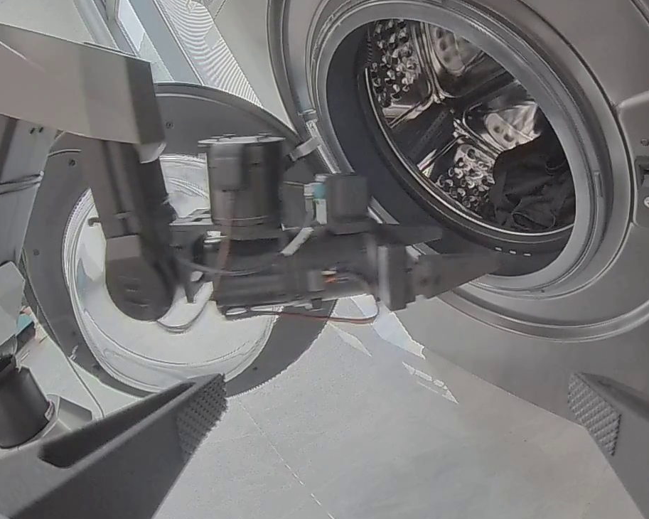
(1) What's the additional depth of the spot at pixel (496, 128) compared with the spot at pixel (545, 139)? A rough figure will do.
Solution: 13 cm
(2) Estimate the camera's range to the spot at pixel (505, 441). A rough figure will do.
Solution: 52 cm
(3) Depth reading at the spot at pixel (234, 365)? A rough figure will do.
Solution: 53 cm
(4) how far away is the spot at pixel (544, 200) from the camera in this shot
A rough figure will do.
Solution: 41 cm
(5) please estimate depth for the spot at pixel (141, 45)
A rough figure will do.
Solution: 286 cm
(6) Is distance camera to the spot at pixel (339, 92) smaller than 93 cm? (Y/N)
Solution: Y
